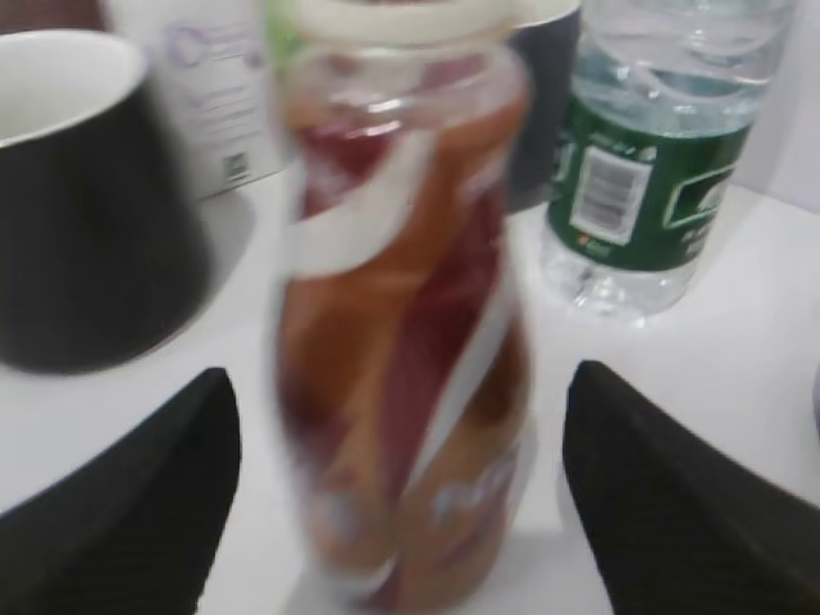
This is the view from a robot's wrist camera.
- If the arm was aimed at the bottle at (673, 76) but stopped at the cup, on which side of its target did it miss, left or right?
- left
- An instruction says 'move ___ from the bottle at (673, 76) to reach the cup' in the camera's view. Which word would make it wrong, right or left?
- right
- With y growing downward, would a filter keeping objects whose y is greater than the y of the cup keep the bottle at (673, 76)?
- no
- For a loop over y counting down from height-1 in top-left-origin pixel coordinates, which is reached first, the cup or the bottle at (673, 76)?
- the cup
